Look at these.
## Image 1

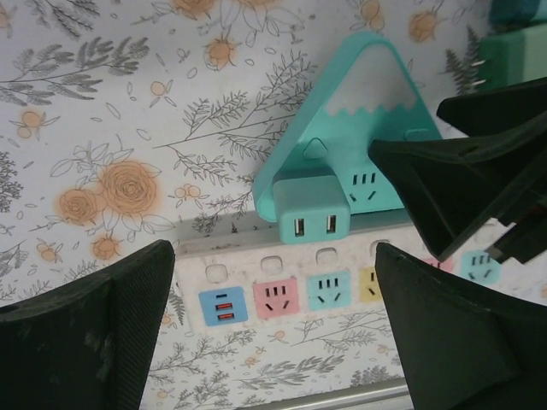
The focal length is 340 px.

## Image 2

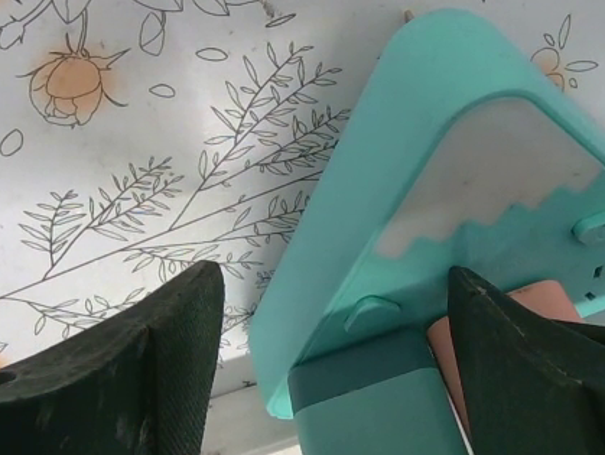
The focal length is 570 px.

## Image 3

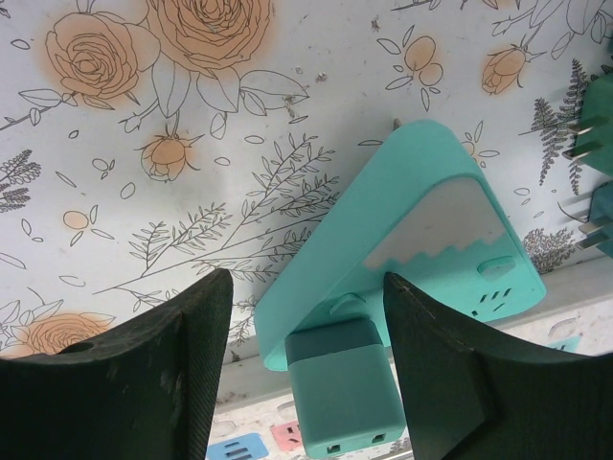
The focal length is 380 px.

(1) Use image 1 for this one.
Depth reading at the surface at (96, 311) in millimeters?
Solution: 86
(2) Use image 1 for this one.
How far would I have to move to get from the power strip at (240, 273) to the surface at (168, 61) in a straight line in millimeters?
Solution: 158
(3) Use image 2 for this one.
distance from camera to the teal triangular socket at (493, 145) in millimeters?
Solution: 118
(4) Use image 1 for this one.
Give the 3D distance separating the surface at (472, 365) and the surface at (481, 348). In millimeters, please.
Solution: 6
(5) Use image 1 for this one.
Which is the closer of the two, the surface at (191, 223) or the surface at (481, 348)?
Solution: surface at (481, 348)
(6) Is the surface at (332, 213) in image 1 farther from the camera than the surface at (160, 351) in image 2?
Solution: yep
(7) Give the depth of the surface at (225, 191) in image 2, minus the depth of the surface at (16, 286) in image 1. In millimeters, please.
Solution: -109
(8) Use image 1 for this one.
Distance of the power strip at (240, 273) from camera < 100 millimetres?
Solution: nope
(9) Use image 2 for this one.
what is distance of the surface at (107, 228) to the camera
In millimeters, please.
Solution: 166
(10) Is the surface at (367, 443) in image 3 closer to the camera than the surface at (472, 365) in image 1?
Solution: nope
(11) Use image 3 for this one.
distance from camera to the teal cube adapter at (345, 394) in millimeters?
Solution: 140
